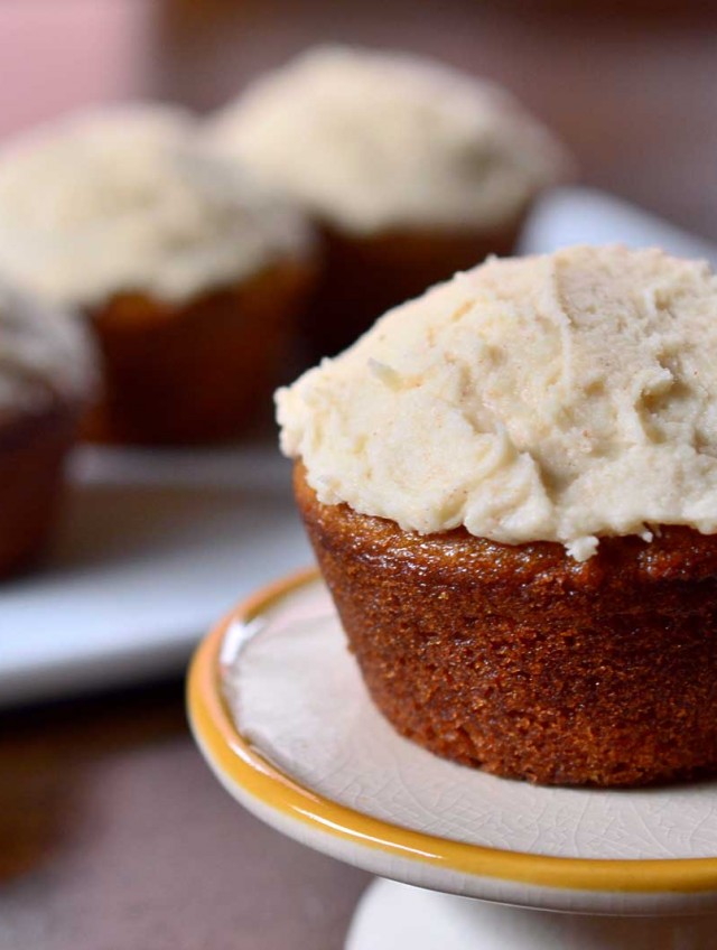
Depth to the golden brown cupcake base at (193, 359), please. (in centimetres)
=> 41.3 cm.
Camera distance of the background cupcake at (389, 171)? (in centimetres)
=> 44.5 cm.
Pixel (152, 609) — depth? (in centimetres)
=> 33.6 cm.
What's the straight distance from the golden brown cupcake base at (193, 359) over to the background cupcake at (389, 171)? (in centimetres)
=> 6.7 cm.
When you look at this photo, can you tell me which of the two, pixel (579, 505) or pixel (123, 418), is positioned farther away from the camera that took it?
=> Pixel (123, 418).
How far does pixel (426, 469) lie from the point of view of this shot? (in centimetres)
=> 26.2 cm.
